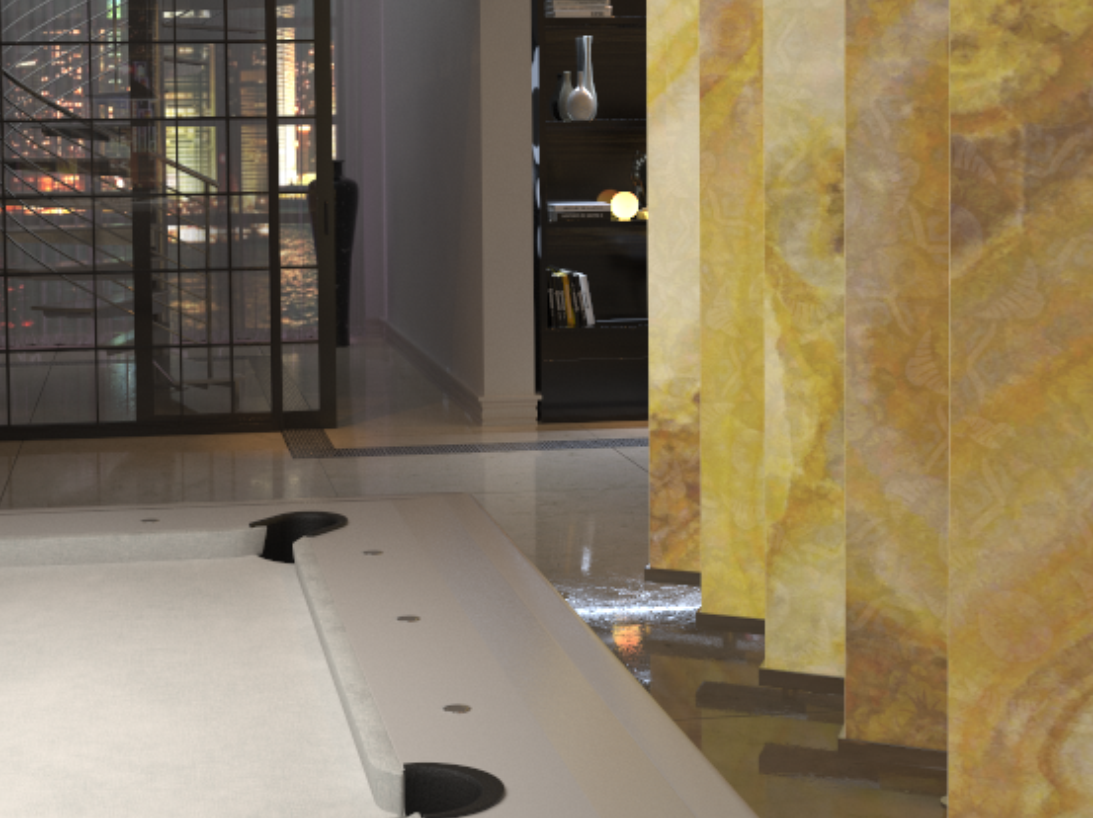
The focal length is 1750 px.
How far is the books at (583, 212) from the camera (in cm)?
817.7
